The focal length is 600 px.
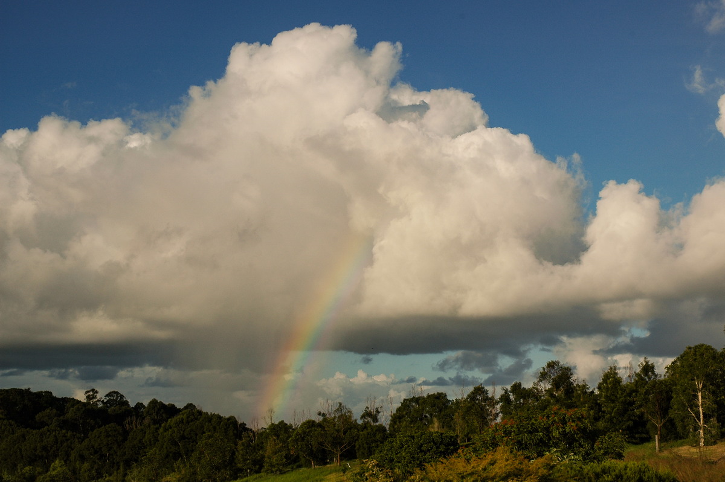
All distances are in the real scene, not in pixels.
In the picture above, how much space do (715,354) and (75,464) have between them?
77.4m

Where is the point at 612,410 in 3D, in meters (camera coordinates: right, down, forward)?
(27.49, 18.65, 65.75)

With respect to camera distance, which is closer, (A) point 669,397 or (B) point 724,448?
(B) point 724,448

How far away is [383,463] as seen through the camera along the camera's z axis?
1267 inches

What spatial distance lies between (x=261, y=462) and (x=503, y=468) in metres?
51.2

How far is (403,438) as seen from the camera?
3231cm

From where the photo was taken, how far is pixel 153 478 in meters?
72.1

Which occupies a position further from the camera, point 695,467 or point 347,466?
point 347,466

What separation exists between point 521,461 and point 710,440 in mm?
40075

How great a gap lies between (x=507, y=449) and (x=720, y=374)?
45.1 meters

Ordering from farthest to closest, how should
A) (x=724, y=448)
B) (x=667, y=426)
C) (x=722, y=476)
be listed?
(x=667, y=426), (x=724, y=448), (x=722, y=476)

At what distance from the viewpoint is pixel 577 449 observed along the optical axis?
2681cm

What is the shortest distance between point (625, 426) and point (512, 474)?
50.1 meters

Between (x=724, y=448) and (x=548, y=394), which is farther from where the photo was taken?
(x=548, y=394)

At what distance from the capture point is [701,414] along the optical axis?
53.2 metres

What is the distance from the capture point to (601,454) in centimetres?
2641

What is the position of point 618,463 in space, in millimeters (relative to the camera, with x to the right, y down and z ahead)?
(9750, 8464, 22719)

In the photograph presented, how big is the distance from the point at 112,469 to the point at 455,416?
45.8 metres

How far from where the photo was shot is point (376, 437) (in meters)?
63.6

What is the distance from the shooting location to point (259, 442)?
71312 mm

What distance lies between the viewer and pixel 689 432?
56.7 m

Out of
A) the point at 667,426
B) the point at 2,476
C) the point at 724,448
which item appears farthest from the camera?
the point at 2,476

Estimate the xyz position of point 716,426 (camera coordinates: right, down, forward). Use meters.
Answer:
(31.69, 16.61, 53.44)
